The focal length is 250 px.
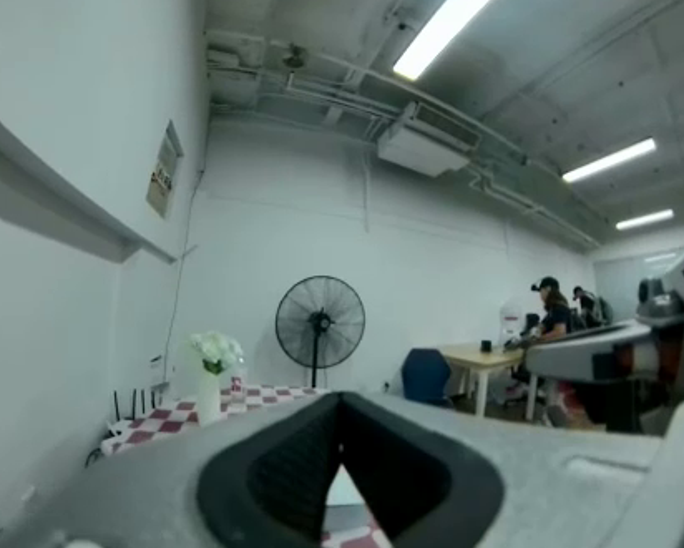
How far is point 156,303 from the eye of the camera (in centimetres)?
160.1

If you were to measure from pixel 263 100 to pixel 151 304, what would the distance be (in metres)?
2.28

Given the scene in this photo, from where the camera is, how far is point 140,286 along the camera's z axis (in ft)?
4.30

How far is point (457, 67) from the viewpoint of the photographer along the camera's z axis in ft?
6.35

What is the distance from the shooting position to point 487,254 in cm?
337.6

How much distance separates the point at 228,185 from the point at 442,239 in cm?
255.2

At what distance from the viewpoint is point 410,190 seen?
9.831 feet

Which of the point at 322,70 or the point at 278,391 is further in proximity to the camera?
the point at 322,70

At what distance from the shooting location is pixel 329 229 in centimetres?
252.5

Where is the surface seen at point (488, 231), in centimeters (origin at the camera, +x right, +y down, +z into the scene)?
(220.7, -63.1, 347.0)

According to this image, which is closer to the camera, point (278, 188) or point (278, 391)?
point (278, 391)

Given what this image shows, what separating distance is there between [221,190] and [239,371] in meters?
1.90

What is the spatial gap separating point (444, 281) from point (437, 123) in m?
1.79

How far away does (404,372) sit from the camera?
6.805ft

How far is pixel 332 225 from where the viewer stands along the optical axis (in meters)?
2.54

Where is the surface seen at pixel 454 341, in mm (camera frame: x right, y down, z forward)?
(1393, 837, 2944)

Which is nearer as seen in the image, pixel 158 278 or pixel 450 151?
pixel 158 278

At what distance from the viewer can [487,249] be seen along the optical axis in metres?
3.39

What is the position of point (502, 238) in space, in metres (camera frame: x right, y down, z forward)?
(2.516, -0.555, 3.578)

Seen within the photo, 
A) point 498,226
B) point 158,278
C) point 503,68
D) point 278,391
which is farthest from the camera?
point 498,226

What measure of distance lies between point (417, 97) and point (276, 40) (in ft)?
5.15

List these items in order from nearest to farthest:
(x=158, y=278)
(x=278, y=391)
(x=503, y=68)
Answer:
1. (x=278, y=391)
2. (x=158, y=278)
3. (x=503, y=68)

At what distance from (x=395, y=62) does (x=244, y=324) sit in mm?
2387
